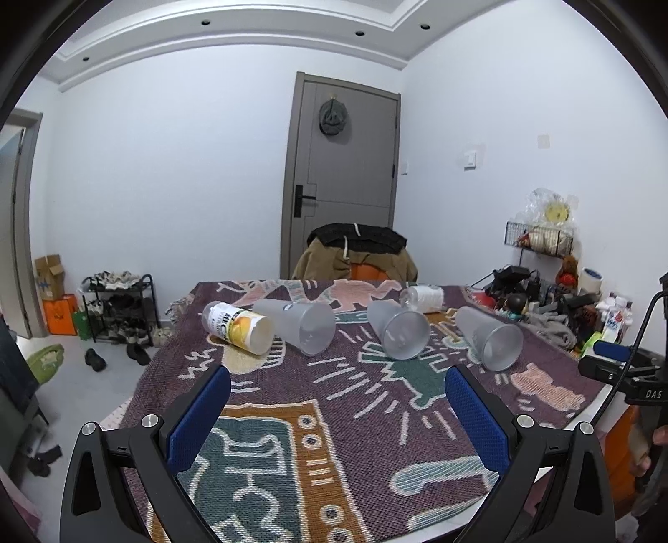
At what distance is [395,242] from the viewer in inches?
50.33

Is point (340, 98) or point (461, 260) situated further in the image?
point (340, 98)

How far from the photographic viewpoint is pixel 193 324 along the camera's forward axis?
40.7cm

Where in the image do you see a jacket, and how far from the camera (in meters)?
[355, 257], 1.297 meters

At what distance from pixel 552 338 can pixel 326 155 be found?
1804mm

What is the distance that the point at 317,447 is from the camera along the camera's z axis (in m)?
0.23

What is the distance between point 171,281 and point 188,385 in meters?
1.77

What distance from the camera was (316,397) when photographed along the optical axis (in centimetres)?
31.0

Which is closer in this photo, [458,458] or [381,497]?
[381,497]

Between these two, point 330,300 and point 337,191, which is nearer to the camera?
point 330,300

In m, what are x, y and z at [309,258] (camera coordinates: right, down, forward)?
(-0.129, -0.154, 1.226)

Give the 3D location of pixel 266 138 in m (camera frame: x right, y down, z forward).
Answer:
(-0.503, -1.102, 1.579)

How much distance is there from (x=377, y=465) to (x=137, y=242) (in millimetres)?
2099

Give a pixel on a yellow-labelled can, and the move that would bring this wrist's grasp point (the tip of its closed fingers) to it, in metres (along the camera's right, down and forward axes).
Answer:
(238,328), offset (-0.150, 0.024, 0.243)

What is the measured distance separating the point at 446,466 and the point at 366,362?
0.720ft

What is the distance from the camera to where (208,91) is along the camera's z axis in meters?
1.30

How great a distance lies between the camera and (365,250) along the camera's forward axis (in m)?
1.30

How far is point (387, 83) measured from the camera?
162.7 cm

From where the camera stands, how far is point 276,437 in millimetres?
237
